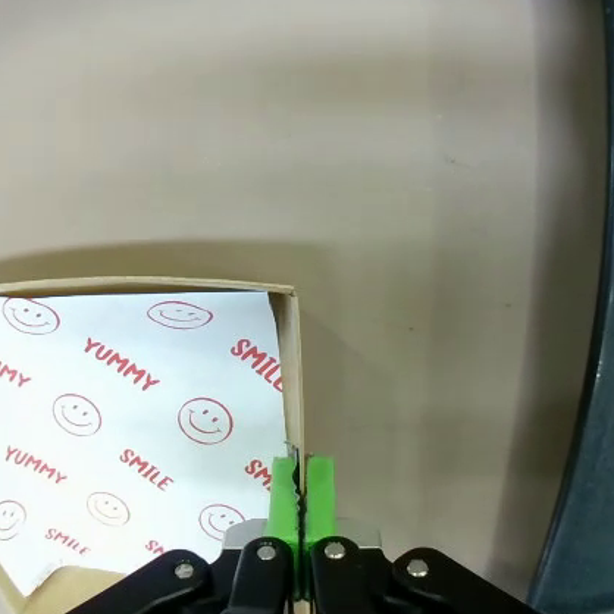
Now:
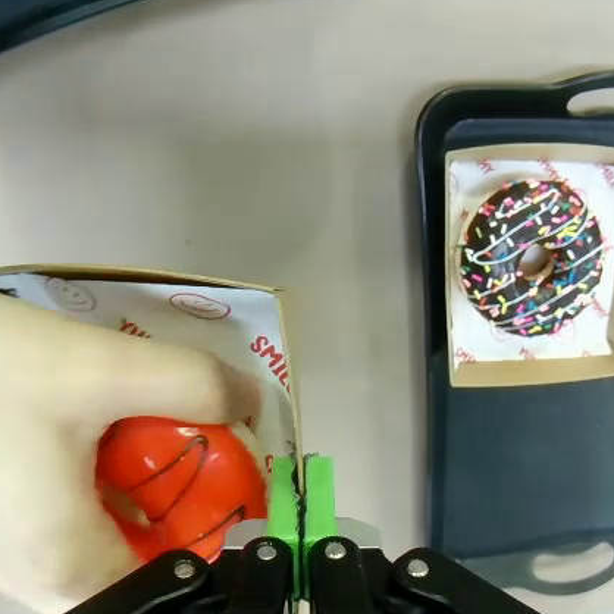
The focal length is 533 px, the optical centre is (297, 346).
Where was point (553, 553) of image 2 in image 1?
out of view
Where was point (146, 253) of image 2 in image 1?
out of view
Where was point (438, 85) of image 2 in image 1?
out of view
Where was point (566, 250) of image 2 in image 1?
out of view
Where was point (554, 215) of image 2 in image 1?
out of view
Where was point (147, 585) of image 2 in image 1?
on the gripper
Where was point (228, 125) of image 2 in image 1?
out of view
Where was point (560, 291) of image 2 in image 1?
out of view
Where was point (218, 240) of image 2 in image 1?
out of view
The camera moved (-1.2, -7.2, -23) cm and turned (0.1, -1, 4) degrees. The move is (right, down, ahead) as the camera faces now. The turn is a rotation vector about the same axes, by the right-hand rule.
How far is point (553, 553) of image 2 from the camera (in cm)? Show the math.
In image 1: out of view, so can't triangulate
Depth ≈ 41.4 cm
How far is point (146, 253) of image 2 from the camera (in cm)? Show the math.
In image 1: out of view, so can't triangulate
Depth ≈ 33.7 cm
